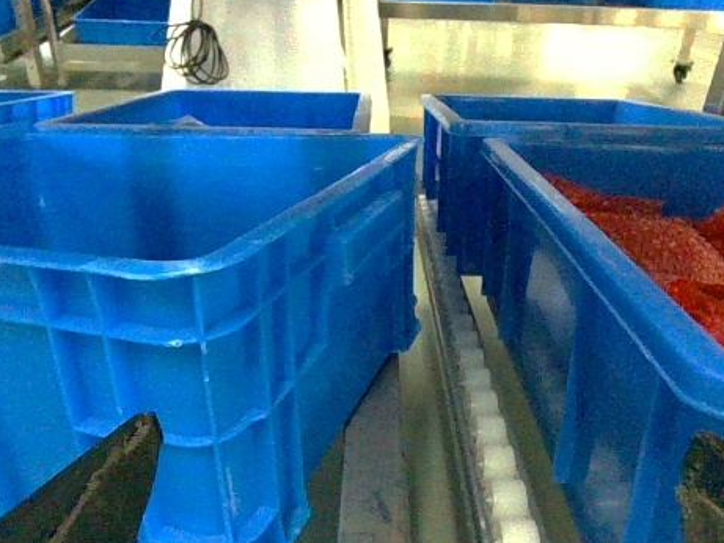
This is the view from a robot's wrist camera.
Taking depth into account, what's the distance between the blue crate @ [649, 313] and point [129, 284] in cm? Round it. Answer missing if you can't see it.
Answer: About 19cm.
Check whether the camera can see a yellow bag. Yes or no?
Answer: No.
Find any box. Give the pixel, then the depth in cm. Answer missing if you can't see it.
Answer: [117, 313], 23cm
